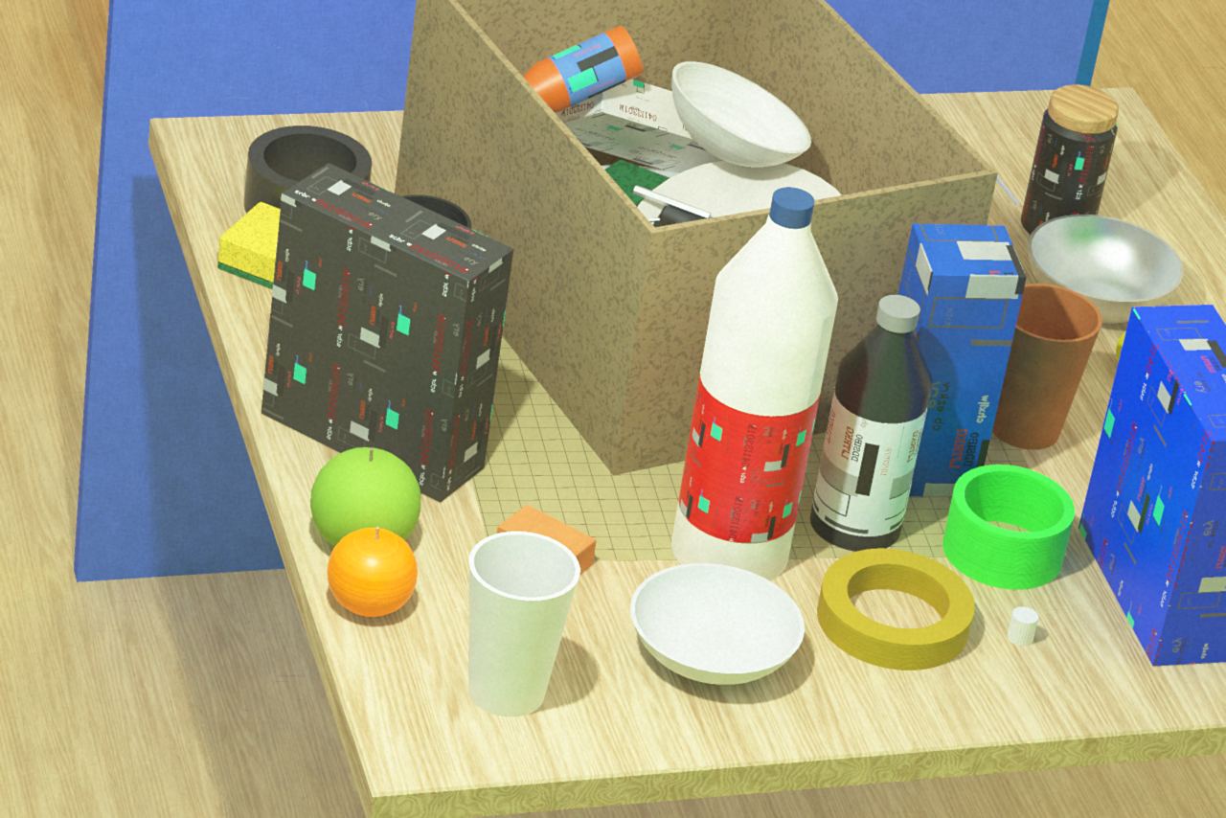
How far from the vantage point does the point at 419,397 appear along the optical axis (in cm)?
293.9

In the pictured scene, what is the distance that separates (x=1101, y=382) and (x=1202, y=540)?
0.380 metres

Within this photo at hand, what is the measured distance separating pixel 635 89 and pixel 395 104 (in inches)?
16.35

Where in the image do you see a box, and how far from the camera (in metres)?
[1166,484], 2.887 metres

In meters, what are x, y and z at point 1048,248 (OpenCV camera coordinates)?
(0.363, -0.134, 3.329)

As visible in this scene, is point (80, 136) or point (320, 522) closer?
point (320, 522)

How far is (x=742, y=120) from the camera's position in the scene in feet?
10.534

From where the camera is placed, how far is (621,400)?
2.998 meters

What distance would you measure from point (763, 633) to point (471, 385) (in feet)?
0.930

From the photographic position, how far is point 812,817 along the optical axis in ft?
12.038

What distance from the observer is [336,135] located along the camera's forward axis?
10.791 ft

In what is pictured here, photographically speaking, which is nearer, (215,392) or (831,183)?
(831,183)

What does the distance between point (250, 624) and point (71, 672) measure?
186 millimetres

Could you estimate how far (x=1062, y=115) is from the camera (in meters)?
3.313

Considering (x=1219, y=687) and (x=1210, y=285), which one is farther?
(x=1210, y=285)

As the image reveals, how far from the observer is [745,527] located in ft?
9.538

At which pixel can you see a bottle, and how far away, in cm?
[758,397], 284.1 cm

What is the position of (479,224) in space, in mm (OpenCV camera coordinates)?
(-106, -146, 3168)

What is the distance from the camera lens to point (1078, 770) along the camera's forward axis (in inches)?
148.57
